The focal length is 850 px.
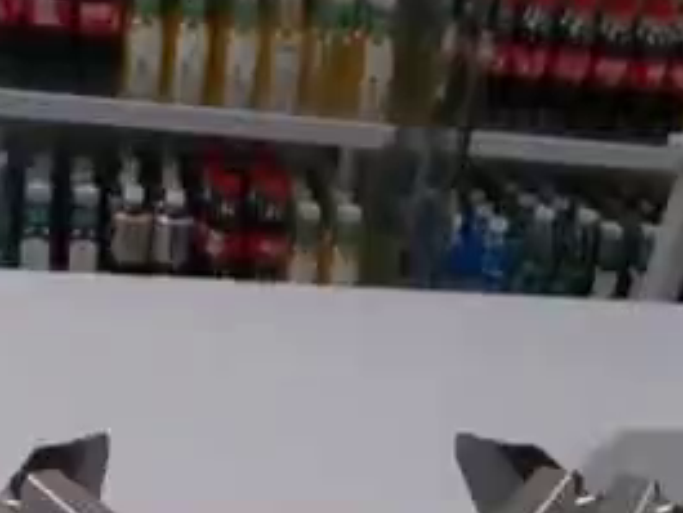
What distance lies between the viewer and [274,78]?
4.265 ft

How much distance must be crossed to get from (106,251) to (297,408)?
95.6 cm

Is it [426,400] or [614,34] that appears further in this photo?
[614,34]

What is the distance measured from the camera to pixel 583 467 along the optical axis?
17.83 inches

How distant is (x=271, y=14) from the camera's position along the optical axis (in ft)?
4.235

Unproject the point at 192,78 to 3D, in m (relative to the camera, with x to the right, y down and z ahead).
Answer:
(-0.229, -0.269, 1.268)

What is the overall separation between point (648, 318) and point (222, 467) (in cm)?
38.0

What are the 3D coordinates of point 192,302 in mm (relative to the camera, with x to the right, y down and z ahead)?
(-96, 29, 533)

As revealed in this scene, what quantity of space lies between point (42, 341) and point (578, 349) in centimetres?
34.3

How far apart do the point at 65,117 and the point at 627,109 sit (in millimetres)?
926

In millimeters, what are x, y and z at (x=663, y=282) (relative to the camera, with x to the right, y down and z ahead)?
(494, 40, 1391)

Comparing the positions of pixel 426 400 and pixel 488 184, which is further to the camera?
pixel 488 184

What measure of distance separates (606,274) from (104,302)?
4.011 ft

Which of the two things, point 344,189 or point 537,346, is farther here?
point 344,189

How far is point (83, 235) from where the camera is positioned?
130.9 cm

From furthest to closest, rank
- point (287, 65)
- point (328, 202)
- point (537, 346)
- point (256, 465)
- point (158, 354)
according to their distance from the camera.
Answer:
point (328, 202) → point (287, 65) → point (537, 346) → point (158, 354) → point (256, 465)

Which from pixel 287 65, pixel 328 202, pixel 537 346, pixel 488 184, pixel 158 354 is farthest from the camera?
pixel 488 184

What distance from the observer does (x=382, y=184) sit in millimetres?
1438

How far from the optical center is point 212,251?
1.368 meters

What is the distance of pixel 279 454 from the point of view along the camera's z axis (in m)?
0.411

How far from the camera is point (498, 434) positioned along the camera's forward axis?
1.535 feet

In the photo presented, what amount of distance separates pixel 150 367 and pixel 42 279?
116 millimetres

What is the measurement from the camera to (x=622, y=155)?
145.6 centimetres
